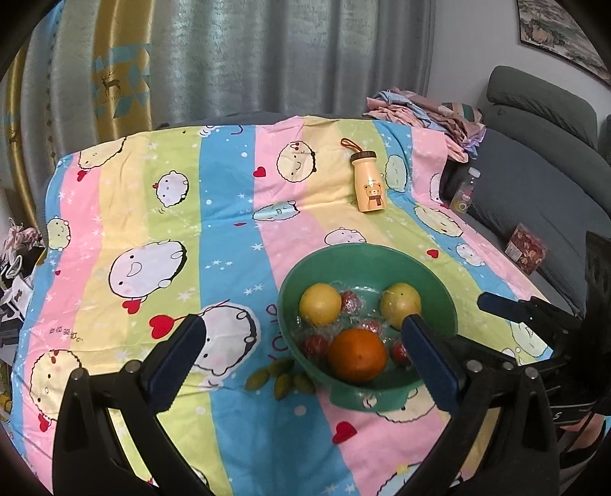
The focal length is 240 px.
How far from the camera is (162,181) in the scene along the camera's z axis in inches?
15.99

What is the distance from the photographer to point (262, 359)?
0.838 ft

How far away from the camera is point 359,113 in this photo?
0.984 meters

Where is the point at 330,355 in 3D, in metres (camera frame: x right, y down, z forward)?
(0.026, 0.113, 0.231)

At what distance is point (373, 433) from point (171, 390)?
0.221m

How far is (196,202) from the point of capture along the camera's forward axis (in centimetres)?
45.4

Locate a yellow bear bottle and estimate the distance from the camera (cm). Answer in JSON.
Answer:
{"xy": [369, 183], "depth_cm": 50.0}

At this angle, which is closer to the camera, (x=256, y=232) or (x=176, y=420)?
(x=176, y=420)

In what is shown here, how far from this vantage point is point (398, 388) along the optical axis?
0.163 meters

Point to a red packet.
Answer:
(525, 254)

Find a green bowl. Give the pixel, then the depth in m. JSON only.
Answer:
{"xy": [359, 253], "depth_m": 0.321}

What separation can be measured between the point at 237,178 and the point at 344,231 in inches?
9.74

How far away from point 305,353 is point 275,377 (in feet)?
0.146

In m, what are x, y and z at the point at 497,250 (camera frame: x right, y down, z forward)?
(0.545, 0.002, 0.505)

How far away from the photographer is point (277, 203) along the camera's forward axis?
20.27 inches

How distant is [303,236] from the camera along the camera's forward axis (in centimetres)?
44.1

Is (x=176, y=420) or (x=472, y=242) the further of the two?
(x=472, y=242)

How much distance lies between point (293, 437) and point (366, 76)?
1265mm

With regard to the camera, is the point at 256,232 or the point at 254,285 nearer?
the point at 254,285

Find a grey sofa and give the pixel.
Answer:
[535,172]

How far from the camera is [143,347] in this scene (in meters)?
0.237

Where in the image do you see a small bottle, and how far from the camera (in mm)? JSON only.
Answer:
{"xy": [466, 191], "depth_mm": 596}
